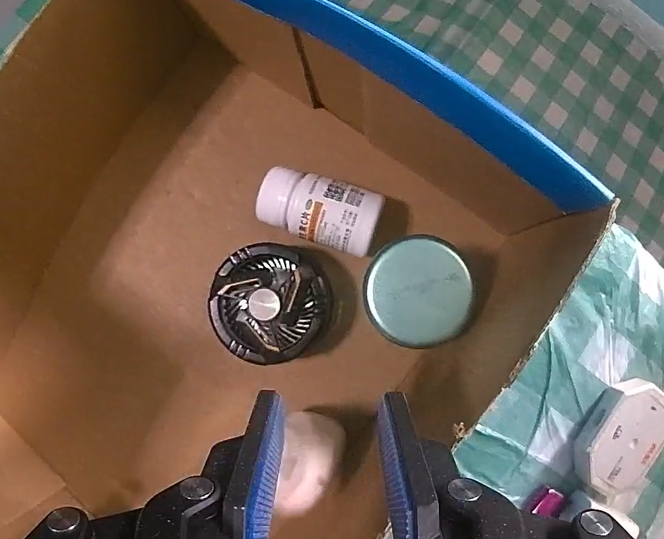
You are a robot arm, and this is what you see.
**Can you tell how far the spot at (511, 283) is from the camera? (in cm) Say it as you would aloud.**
seventeen centimetres

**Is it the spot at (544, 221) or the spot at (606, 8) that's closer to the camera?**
the spot at (544, 221)

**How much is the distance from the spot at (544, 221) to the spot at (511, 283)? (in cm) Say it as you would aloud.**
three centimetres

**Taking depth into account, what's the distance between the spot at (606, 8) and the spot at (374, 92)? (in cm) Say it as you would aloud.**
sixty-six centimetres

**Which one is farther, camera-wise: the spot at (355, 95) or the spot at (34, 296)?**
the spot at (34, 296)

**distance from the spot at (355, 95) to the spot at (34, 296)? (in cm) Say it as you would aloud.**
twenty-four centimetres

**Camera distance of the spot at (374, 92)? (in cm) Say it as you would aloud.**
sixteen centimetres

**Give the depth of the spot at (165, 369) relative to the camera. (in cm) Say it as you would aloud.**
twenty-four centimetres

